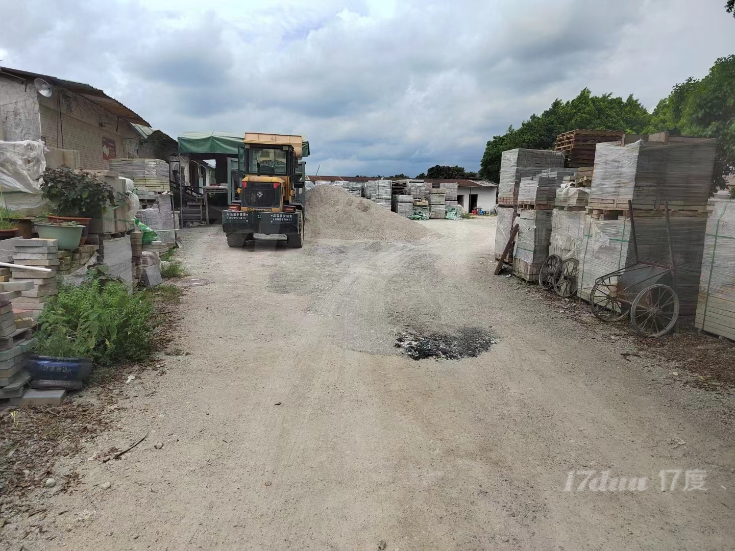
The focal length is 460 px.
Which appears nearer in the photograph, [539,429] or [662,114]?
[539,429]

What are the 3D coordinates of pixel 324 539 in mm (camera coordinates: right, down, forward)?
(-251, 1536, 2660)

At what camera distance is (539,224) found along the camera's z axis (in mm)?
9828

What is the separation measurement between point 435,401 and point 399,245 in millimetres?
12965

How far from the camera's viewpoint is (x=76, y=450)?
11.3 ft

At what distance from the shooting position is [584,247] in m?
8.34

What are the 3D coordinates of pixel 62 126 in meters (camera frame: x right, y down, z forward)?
(-7.92, -3.86, 11.85)

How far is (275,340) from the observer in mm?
6109

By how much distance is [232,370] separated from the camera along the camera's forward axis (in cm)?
508

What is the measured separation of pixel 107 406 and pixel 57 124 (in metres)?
10.5

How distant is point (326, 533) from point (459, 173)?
194 ft

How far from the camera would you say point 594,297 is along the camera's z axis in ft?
25.6

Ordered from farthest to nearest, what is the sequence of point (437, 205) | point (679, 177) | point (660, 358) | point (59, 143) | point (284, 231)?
point (437, 205) → point (284, 231) → point (59, 143) → point (679, 177) → point (660, 358)

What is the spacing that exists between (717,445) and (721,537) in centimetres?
128

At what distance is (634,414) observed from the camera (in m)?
4.27

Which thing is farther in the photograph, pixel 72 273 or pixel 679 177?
pixel 679 177

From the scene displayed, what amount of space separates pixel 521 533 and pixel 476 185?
42.3m

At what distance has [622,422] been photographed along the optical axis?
13.4ft

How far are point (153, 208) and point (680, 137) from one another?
11.9 metres

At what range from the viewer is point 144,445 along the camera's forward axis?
3555 millimetres

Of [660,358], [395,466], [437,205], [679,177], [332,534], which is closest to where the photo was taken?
[332,534]

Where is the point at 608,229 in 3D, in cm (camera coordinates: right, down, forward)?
(399, -76, 755)

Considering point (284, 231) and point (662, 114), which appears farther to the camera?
point (662, 114)
